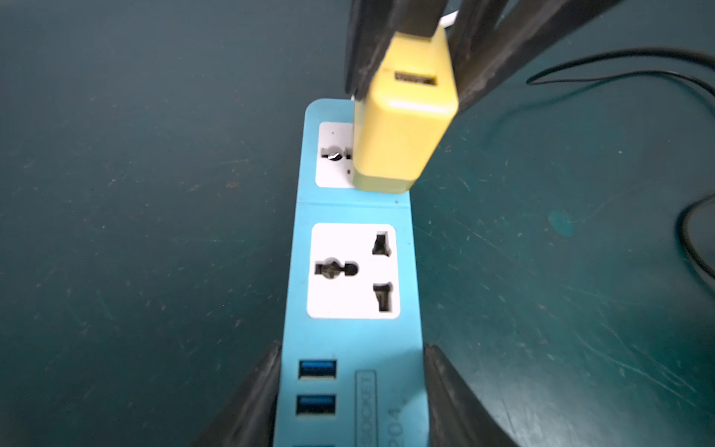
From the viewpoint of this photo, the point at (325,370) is 8.3 cm away.
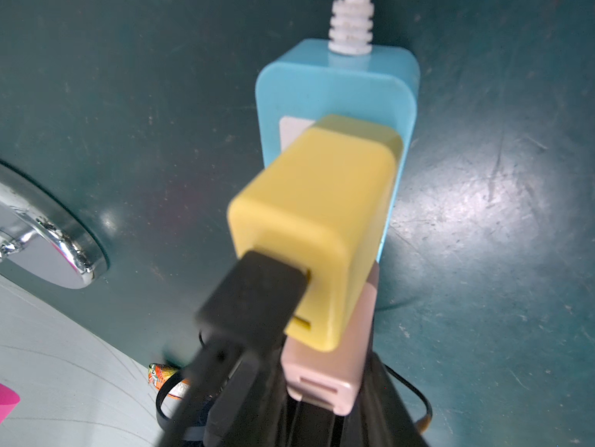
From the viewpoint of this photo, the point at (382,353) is 21.1 cm away.
